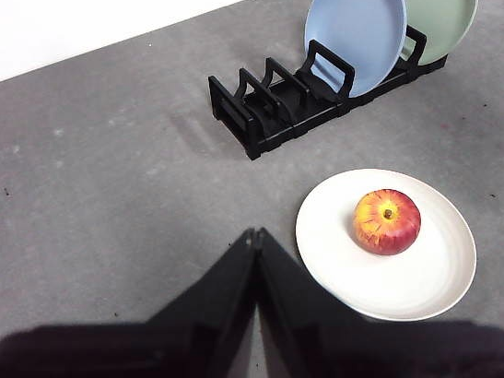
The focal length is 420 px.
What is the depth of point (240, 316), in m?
0.096
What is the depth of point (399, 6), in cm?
57.3
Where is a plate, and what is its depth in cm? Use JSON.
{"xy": [411, 285], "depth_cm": 46.3}
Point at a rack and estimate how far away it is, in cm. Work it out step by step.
Pixel: (268, 115)
Edges: (309, 43), (344, 114)
Size in pixels = sqrt((344 - 309)**2 + (114 - 43)**2) = 79 px
Actual size ~ 13.1 cm
Depth = focal length * actual size / size in pixels = 420 * 13.1 / 79 = 69.6 cm
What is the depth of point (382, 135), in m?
0.626
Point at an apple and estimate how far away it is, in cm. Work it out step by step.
Pixel: (387, 220)
Edges: (353, 222), (420, 222)
Size in pixels = 420 - 353 = 67 px
Actual size ~ 7.3 cm
Depth = focal length * actual size / size in pixels = 420 * 7.3 / 67 = 45.8 cm
